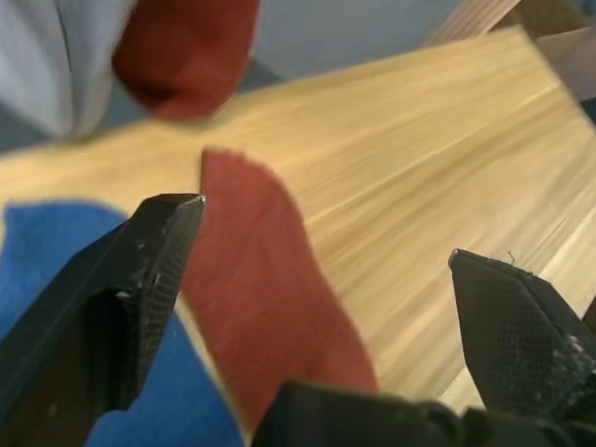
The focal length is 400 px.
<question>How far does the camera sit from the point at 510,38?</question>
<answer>Close to 52.2 centimeters.</answer>
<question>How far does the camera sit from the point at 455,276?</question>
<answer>Close to 10.7 centimeters.</answer>
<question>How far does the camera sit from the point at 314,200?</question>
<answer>Close to 29.5 centimeters.</answer>
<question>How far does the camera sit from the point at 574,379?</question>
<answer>Close to 6.3 centimeters.</answer>
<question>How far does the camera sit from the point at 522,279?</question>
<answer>Close to 8.1 centimeters.</answer>
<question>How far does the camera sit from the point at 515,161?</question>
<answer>Close to 40.0 centimeters.</answer>
